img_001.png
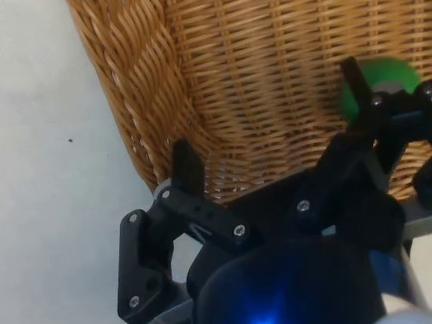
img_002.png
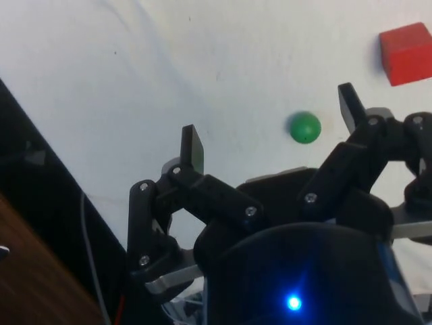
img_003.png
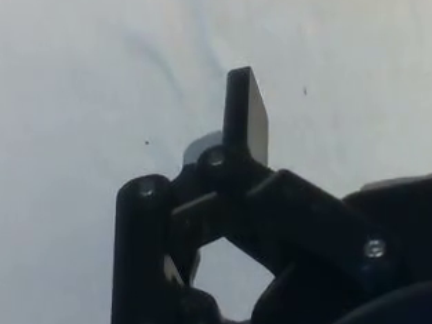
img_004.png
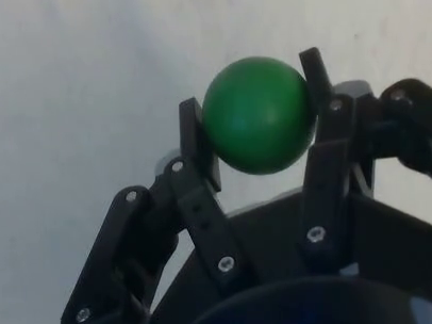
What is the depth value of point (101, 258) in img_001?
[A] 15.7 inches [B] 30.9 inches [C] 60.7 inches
[A] 15.7 inches
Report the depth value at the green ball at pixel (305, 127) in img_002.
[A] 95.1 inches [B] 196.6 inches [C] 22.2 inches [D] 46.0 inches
[C] 22.2 inches
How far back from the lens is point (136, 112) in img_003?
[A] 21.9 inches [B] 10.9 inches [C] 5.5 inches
[A] 21.9 inches
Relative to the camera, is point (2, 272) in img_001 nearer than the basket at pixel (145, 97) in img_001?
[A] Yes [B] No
[B] No
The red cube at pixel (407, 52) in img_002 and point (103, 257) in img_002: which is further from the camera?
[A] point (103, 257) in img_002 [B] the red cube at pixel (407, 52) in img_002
[A] point (103, 257) in img_002
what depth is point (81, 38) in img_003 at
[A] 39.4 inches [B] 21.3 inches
[B] 21.3 inches
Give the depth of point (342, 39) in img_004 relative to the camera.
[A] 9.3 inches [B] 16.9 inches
[B] 16.9 inches
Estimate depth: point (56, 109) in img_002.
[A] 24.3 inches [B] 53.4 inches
[A] 24.3 inches
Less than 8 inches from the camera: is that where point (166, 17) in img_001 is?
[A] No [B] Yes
[A] No
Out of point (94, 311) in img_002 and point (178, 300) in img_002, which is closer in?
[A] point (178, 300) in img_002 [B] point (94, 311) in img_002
[A] point (178, 300) in img_002
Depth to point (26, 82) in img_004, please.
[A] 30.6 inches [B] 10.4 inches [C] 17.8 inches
[C] 17.8 inches
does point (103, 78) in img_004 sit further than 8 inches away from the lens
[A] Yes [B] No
[A] Yes
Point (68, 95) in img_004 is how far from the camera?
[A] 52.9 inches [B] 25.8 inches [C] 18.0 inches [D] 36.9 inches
[C] 18.0 inches
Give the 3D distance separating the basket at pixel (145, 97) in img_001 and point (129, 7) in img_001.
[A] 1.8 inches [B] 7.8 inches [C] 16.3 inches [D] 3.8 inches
[A] 1.8 inches
